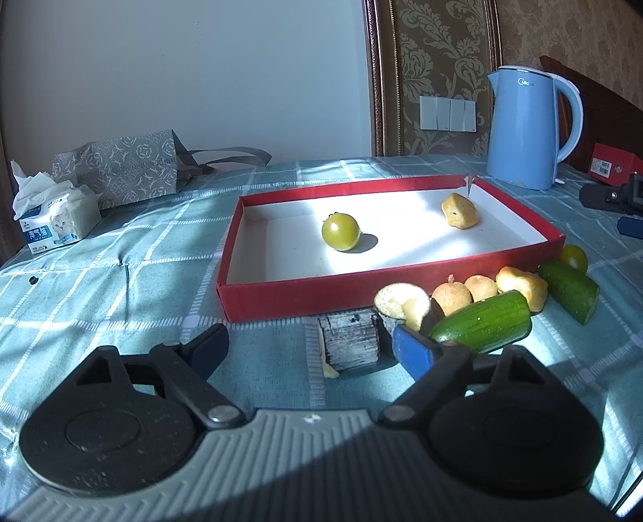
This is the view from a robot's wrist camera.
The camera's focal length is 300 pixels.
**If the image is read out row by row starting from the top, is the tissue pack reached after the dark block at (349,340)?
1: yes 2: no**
2

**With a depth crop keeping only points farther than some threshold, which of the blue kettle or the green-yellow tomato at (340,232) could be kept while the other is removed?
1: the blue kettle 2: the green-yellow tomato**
1

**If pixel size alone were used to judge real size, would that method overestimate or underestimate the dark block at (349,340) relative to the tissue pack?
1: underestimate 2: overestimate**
2

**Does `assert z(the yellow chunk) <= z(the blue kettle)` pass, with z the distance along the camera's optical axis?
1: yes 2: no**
1

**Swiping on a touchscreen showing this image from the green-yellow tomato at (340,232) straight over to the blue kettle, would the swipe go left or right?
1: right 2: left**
1

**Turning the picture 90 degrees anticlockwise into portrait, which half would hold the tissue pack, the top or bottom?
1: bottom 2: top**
1

